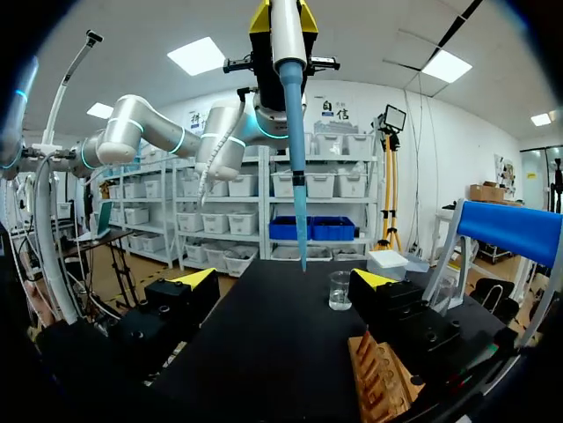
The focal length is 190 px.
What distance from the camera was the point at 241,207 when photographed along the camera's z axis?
7.968ft

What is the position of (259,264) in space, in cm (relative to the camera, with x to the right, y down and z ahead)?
(-10.0, 22.4, 67.7)

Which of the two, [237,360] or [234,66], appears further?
[237,360]

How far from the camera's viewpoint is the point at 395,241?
6.958 feet

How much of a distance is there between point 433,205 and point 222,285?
3.031 m

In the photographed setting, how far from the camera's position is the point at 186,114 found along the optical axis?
2.488 metres

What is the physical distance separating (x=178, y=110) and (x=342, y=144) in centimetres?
273.3

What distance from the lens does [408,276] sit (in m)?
0.482

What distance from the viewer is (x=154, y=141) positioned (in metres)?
0.451

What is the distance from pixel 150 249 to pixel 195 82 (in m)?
2.584

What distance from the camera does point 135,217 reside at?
221.9 centimetres

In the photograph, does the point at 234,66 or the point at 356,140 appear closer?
the point at 234,66

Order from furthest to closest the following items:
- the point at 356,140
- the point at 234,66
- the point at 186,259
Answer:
the point at 186,259 → the point at 356,140 → the point at 234,66

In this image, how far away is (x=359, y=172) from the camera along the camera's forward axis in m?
1.604

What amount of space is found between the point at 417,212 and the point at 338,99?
1913 millimetres

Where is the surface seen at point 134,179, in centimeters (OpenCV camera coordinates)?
(-280.8, -48.8, 257.8)

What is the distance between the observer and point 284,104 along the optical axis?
0.260 m

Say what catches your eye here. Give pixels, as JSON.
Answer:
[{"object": "clear glass beaker", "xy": [340, 289]}]
